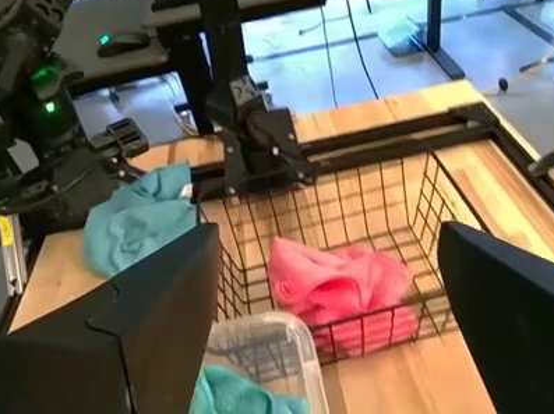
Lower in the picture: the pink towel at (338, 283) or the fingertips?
the pink towel at (338, 283)
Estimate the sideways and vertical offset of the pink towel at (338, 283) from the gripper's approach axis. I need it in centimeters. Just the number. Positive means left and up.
-4, -23
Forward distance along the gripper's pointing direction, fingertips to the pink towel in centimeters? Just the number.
30
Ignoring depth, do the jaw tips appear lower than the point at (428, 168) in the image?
yes
